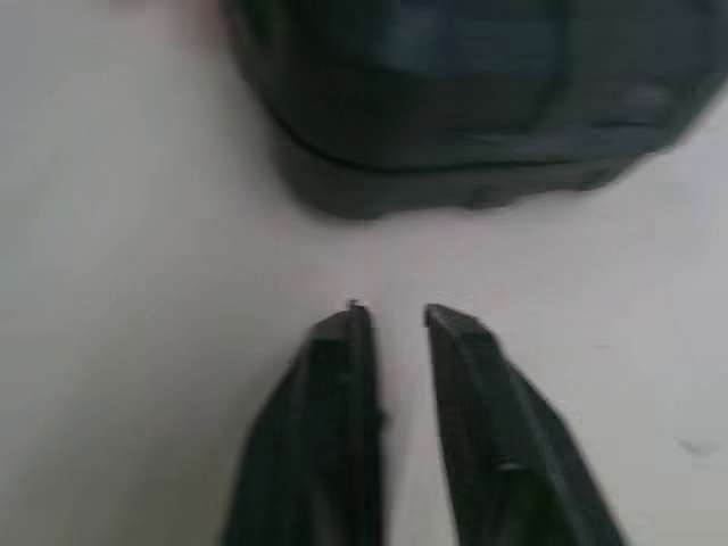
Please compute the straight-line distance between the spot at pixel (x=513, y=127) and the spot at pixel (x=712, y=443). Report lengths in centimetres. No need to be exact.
11 centimetres or so.
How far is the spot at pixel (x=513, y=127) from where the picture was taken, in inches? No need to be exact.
4 inches or so.
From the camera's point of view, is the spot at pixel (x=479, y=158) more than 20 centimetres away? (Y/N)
N
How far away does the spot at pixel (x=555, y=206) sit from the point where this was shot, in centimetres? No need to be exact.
15 centimetres.
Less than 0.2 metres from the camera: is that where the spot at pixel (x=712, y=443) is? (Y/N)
Y
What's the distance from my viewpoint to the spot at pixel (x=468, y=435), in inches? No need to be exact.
Roughly 3 inches from the viewpoint.
